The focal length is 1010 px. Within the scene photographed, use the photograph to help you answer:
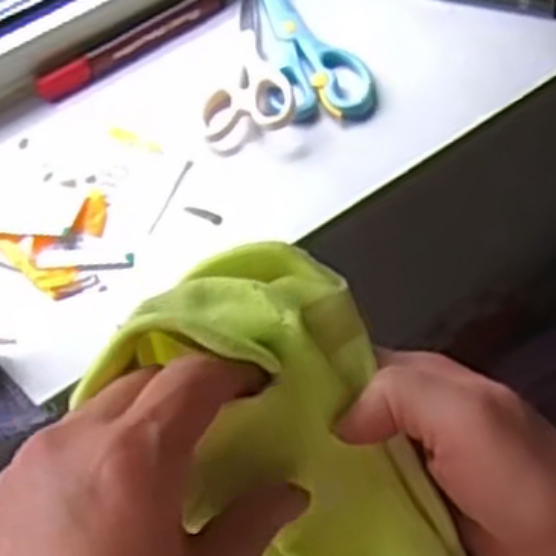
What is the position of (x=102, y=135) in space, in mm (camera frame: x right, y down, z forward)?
(-99, -80, 593)

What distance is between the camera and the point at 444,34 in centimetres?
62.0

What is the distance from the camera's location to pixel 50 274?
542mm

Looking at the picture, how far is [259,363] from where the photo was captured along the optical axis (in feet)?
1.107

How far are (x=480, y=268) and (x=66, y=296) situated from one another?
0.483 metres

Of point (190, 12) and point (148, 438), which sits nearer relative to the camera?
point (148, 438)

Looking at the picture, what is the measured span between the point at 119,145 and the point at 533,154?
43.6 cm

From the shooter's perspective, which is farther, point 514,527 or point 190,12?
point 190,12

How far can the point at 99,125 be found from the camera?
1.955 feet

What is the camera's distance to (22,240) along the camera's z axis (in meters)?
0.550

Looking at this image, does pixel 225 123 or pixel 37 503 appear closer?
pixel 37 503

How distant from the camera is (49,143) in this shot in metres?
0.595

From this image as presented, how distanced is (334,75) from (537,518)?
0.343 m

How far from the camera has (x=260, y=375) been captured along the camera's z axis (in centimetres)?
33.9

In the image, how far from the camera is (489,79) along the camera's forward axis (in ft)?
1.981

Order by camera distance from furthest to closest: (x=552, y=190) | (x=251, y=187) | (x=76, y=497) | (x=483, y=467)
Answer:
(x=552, y=190) → (x=251, y=187) → (x=483, y=467) → (x=76, y=497)

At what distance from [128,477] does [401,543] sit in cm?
12.7

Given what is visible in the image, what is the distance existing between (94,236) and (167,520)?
0.288m

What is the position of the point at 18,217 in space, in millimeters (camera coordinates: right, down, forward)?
(-138, -32, 561)

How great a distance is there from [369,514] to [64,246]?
0.255 meters

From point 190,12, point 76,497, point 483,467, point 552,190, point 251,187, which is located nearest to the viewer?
point 76,497

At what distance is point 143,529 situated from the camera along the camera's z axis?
281 mm

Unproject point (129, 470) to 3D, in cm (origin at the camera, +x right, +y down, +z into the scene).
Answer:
(-4.1, 5.4, 28.3)
